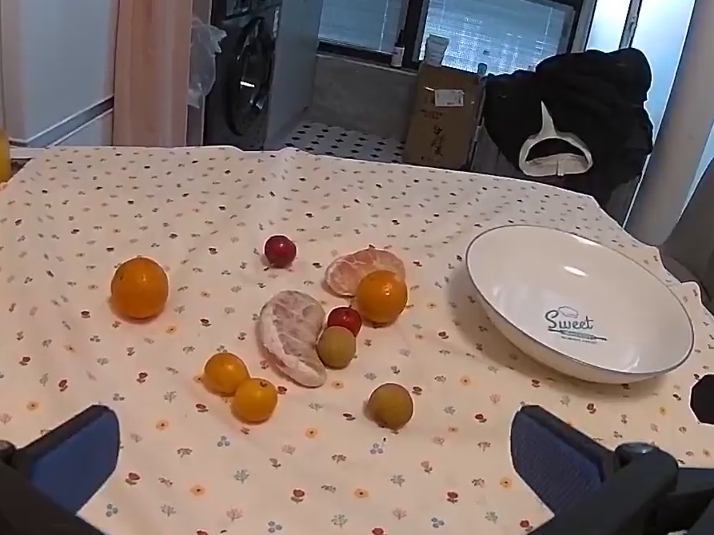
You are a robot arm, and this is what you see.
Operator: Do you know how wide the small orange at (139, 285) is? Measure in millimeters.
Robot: 41
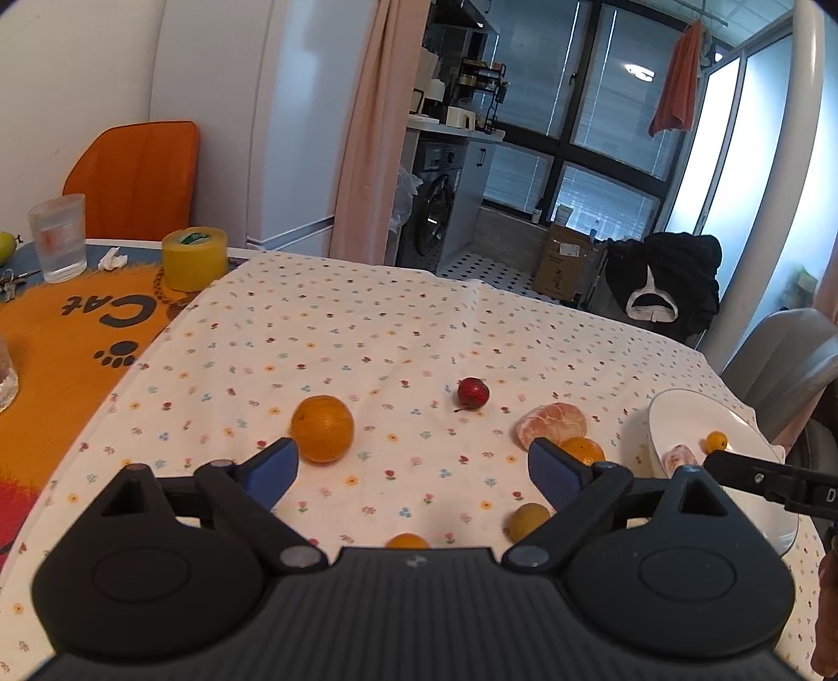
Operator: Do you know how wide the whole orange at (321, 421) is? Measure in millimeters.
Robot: 39
